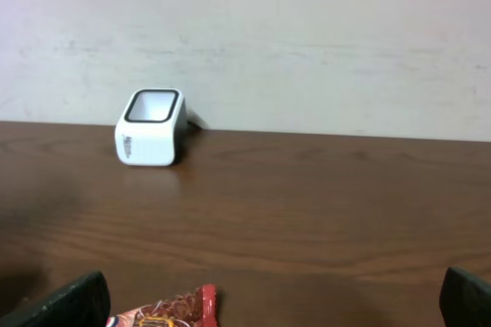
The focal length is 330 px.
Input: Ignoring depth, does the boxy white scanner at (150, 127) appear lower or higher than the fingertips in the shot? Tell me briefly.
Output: In the shot, the boxy white scanner at (150, 127) appears higher than the fingertips.
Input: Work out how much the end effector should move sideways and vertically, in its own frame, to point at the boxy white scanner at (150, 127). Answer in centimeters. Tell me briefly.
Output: Shift 17cm to the left and 5cm down.
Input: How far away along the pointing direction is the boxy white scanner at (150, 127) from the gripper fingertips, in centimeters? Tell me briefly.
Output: 39cm along the approach axis.
